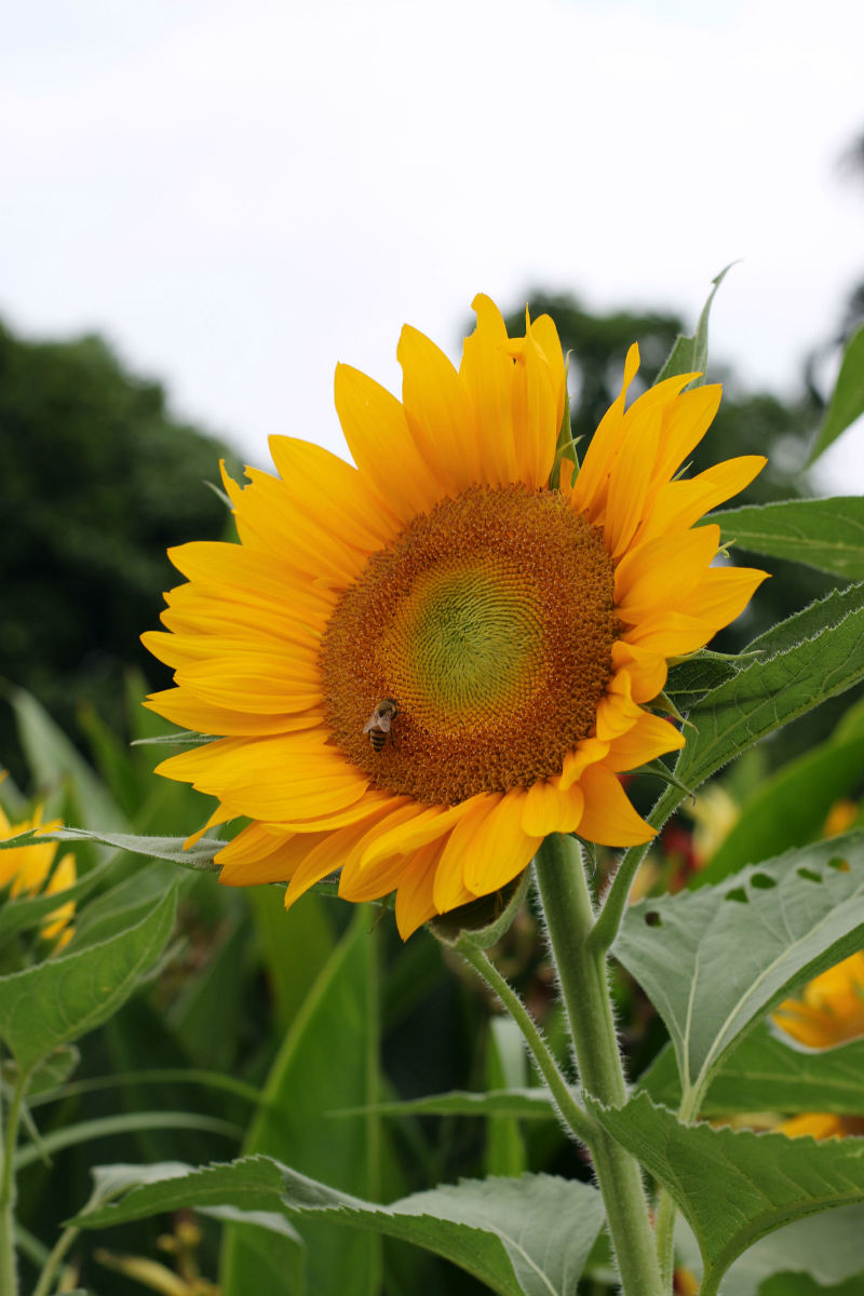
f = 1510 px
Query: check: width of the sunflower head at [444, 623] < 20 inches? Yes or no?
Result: yes
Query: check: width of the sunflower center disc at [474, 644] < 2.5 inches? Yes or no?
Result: no
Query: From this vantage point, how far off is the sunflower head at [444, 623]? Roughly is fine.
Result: 42 centimeters
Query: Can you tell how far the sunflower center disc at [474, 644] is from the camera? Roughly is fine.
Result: 40 centimeters
